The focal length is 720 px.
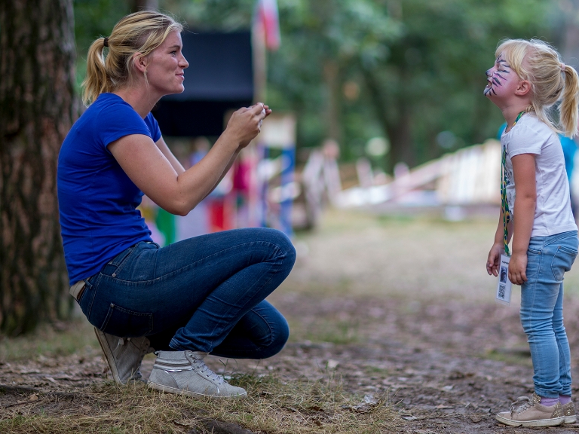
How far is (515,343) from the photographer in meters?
5.55

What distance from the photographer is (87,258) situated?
276 centimetres

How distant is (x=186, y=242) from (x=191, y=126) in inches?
274

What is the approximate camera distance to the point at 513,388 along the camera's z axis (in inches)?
143

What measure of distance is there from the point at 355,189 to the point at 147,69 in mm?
19646

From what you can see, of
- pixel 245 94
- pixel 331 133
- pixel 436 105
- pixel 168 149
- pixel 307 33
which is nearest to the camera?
pixel 168 149

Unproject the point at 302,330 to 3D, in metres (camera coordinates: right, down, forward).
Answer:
(0.10, 0.87, 5.52)

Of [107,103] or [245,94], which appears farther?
[245,94]

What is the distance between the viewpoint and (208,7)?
14284mm

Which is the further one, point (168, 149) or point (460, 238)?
point (460, 238)

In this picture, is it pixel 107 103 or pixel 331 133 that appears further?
pixel 331 133

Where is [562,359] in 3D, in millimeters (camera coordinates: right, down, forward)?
(1112, 580, 2917)

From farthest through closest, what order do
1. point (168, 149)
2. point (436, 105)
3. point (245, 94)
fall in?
point (436, 105) > point (245, 94) > point (168, 149)

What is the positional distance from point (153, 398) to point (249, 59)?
647 centimetres

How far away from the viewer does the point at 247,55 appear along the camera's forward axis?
28.6ft

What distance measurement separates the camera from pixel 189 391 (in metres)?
2.82

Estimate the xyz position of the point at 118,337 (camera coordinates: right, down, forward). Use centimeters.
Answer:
(-70, 50, 299)

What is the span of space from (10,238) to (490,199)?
13679 millimetres

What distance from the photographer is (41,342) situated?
4.43m

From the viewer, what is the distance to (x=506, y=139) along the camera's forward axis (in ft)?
9.27

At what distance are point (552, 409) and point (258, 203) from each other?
8816mm

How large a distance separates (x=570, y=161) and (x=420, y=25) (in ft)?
59.4

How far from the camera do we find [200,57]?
8.74 m
